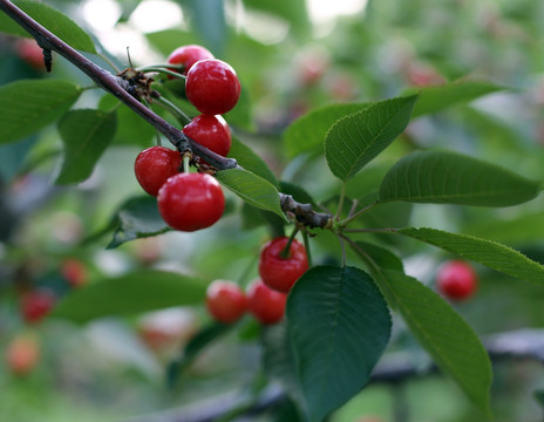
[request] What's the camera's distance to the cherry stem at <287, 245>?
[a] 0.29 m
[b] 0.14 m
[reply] [a] 0.29 m
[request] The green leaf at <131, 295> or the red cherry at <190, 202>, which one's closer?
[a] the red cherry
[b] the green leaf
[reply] [a] the red cherry
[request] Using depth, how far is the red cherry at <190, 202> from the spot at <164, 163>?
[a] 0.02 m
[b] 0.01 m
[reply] [a] 0.02 m
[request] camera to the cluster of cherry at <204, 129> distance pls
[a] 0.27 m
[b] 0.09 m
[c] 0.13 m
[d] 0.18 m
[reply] [a] 0.27 m
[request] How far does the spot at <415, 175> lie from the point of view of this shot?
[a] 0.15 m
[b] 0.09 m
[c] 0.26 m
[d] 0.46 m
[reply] [c] 0.26 m
